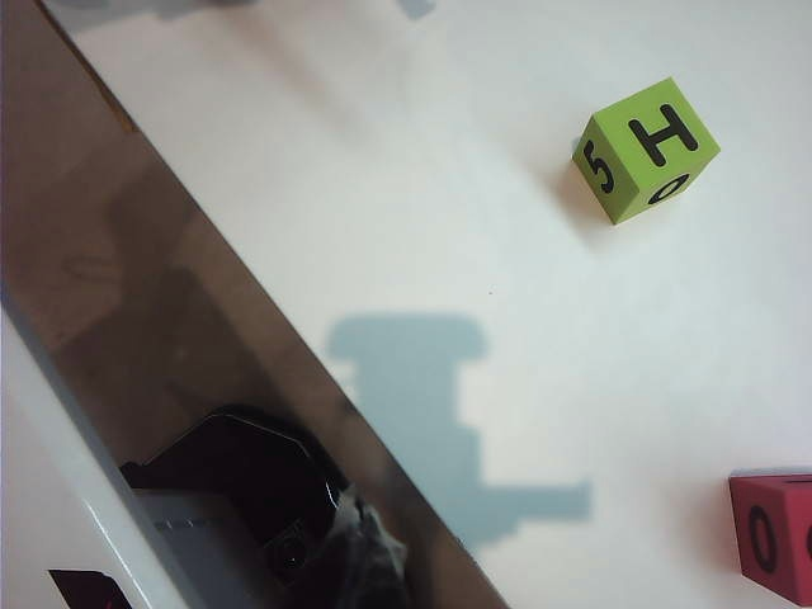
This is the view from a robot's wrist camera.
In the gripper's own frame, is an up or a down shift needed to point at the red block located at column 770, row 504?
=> Go down.
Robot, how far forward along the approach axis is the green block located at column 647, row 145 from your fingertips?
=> Roughly 24.9 cm ahead of the tips.
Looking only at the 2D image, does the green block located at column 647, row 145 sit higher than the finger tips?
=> Yes.
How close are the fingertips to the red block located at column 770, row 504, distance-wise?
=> 26.2 cm in a straight line.
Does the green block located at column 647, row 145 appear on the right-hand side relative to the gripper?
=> Yes
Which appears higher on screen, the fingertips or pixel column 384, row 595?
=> The fingertips are higher in the image.
